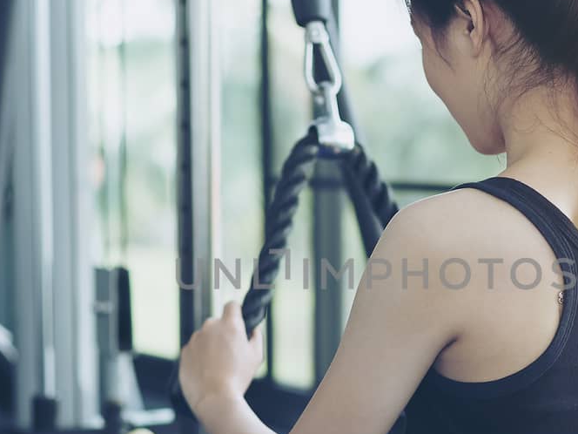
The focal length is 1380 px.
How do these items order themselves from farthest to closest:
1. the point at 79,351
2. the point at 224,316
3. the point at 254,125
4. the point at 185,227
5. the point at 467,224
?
the point at 254,125
the point at 79,351
the point at 185,227
the point at 224,316
the point at 467,224

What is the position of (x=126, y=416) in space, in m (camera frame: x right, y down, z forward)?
(-0.22, 0.27, 1.88)

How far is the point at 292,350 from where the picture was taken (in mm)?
2768

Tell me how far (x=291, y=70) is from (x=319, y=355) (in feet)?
1.91

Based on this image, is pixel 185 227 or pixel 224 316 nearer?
pixel 224 316

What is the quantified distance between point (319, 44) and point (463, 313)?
0.47 m

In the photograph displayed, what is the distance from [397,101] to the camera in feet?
8.99

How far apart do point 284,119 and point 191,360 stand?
1.51 meters

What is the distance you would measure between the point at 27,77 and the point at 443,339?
110 centimetres

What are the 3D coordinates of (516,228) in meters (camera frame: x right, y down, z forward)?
(0.16, 0.01, 0.98)

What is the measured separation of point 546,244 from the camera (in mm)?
986

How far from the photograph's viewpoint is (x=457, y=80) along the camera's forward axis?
1086 millimetres

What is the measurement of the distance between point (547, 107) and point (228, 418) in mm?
397

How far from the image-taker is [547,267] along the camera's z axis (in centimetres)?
99

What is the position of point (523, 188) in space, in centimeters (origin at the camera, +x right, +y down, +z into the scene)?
(17, -2, 100)

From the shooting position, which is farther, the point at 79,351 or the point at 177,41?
the point at 79,351

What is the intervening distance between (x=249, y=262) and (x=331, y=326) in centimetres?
53

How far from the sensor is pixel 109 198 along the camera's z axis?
11.3 ft

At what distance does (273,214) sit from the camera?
132cm

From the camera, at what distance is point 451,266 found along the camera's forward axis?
0.97 metres

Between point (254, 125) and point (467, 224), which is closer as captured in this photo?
point (467, 224)

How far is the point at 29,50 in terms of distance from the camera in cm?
194

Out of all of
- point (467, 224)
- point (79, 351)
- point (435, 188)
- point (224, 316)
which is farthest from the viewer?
point (435, 188)
